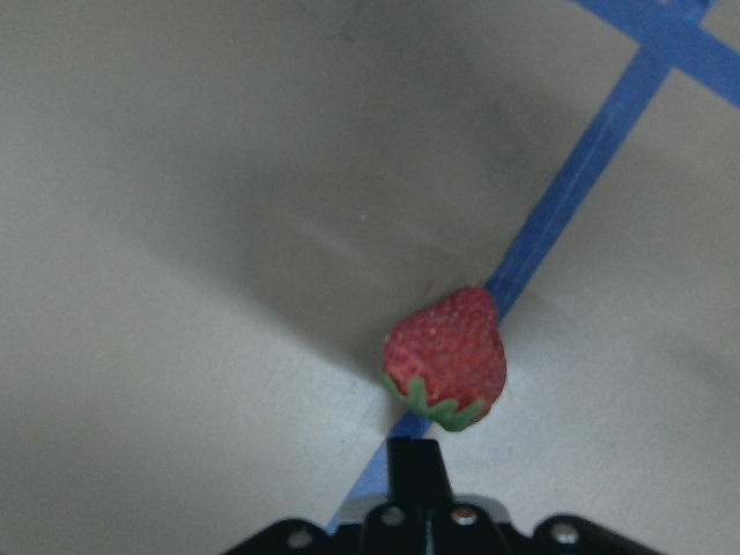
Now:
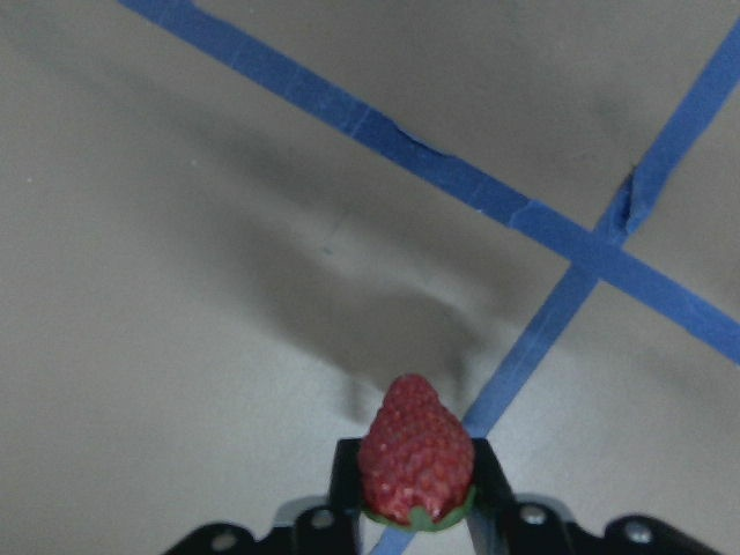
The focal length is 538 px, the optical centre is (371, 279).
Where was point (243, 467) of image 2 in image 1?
[254, 317]
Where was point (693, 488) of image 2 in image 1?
out of view
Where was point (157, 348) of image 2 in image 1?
[150, 170]
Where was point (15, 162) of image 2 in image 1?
out of view
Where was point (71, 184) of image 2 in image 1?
out of view
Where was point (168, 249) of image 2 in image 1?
[159, 39]
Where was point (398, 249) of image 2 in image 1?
[434, 32]
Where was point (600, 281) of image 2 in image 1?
[673, 70]
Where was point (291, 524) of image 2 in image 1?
on the gripper
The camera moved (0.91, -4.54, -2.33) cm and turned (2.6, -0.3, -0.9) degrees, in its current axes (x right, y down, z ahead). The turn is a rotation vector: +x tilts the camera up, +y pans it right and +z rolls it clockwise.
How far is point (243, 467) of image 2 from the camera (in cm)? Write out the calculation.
In image 1: (254, 317)
Lens distortion: small
With the camera's turn undone = (254, 317) rotated by (-2.6, 0.3, 0.9) degrees = (256, 340)
Parallax in y = 340 - 467 = -127 px
Pixels from centre = 340 - 279 = 61 px
Depth = (focal length * move down - pixels from centre * move ahead) / parallax = (538 * (-4.54) - 61 * (-2.33)) / (-127) = (-2442.52 - (-142.13)) / (-127) = -2300.39 / (-127) = 18.1 cm
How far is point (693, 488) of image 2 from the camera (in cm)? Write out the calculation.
In image 1: out of view, so can't triangulate
Depth by eye ~ 17.6 cm
